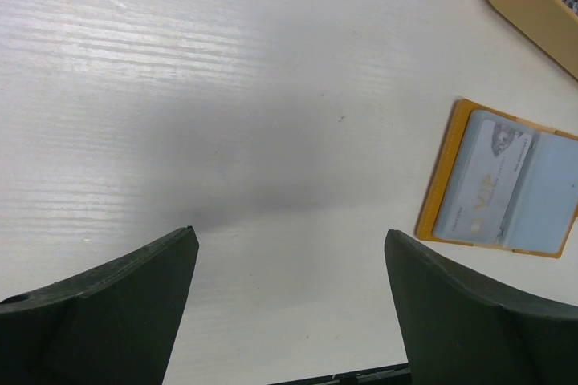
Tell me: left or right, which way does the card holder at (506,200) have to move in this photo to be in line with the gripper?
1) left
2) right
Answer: 1)
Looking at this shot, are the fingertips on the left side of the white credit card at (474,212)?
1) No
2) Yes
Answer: 2)
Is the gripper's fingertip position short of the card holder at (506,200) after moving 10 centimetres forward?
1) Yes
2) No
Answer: 2)
